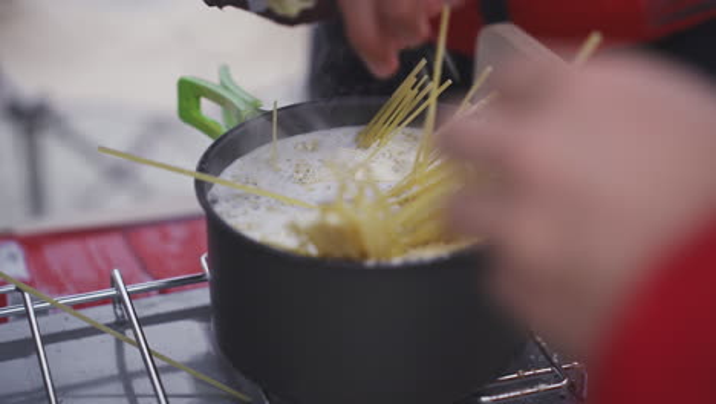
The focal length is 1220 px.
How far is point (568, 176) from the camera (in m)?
0.598
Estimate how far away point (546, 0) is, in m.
1.019
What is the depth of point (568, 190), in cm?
59.7
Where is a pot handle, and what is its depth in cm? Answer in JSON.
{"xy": [221, 97], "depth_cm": 80.1}
